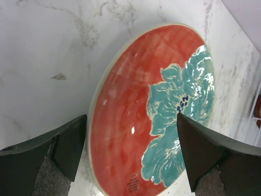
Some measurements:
- forward gap from the jaw tips along the tool axis to the coral plate near <130, 102>: 2.3 cm.
